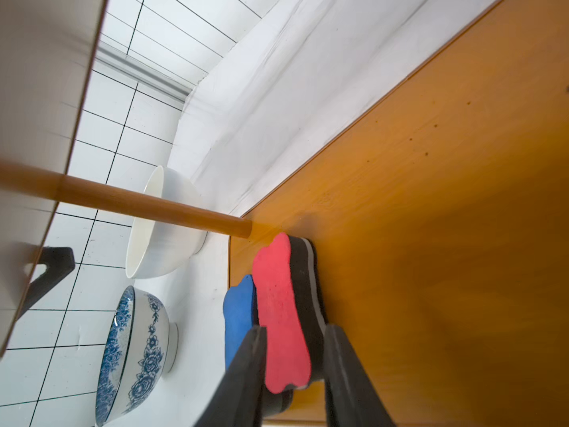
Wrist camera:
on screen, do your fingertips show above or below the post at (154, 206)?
Below.
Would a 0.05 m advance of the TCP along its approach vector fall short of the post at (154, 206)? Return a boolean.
True
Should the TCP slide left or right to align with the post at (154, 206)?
Left.
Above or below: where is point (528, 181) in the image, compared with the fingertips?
Above.
